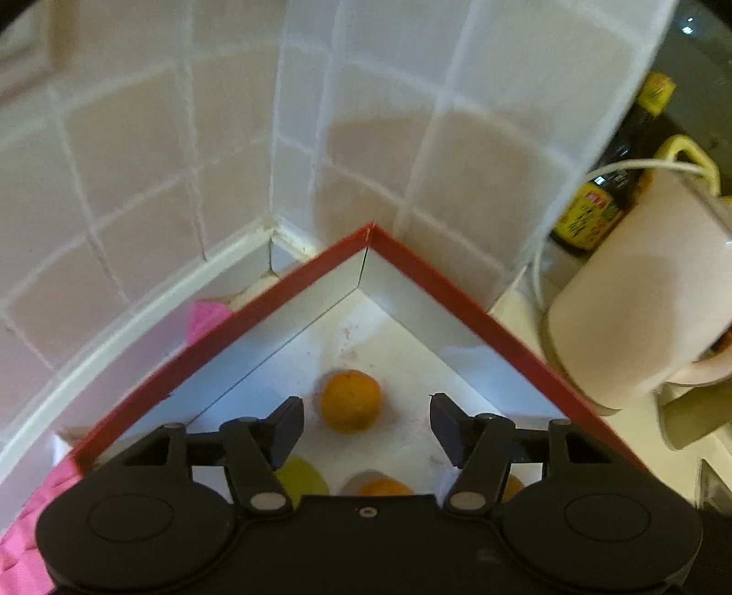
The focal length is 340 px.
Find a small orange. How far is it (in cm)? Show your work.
Position in the image: (351, 401)
Endpoints: (316, 402), (384, 402)
Size in the image = 384 - 316 = 68 px
True size ≈ 4.0 cm
Distance = focal length * true size / size in the image = 340 * 4.0 / 68 = 20.0 cm
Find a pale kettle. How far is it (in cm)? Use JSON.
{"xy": [641, 311], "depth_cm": 21.8}
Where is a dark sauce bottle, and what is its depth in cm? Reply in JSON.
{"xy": [608, 182], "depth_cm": 29.0}
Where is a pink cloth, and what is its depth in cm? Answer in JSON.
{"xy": [206, 315], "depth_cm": 24.4}
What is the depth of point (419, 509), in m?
0.06
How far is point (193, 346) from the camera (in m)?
0.14
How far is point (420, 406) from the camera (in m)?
0.21
